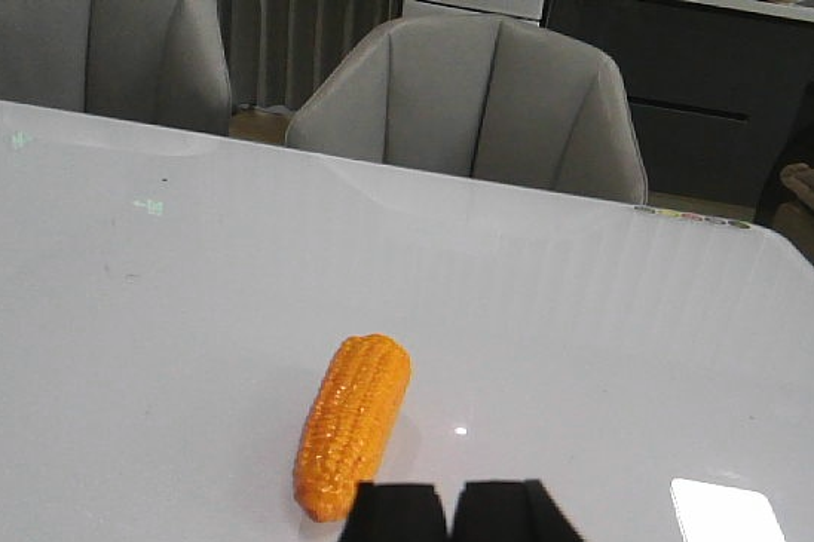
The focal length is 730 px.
The span of the corn located at x=349, y=425 from edge to edge is 4.2 centimetres.
Along the camera's viewing axis, the corn located at x=349, y=425 is 35.7 centimetres out.
